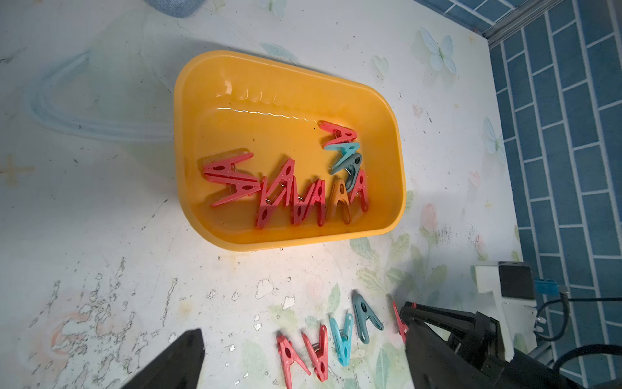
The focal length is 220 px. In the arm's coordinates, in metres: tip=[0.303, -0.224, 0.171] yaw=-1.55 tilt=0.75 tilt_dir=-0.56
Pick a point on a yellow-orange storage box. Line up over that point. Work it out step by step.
Yellow-orange storage box: at (189, 101)
Spot straight below the gripper: (237, 276)
Gap right in the image: about -0.055 m
Gap up in the image: about 0.148 m
Image right, in the arm's axes = (cos(yaw), sin(yaw)) = (cos(-1.55), sin(-1.55)) = (0.021, -1.000)
Image up, in the arm's axes = (-sin(yaw), cos(yaw)) = (1.000, 0.021)
Move = gap right * image right + gap up * image up = -0.055 * (0.021, -1.000) + 0.148 * (1.000, 0.021) = (0.147, 0.058) m
New position = tip + move = (0.303, -0.224) + (0.147, 0.058) = (0.450, -0.166) m
Length of the move = sqrt(0.147^2 + 0.058^2) = 0.158 m
Already lined up (within 0.02 m)? 0.158 >= 0.02, so no
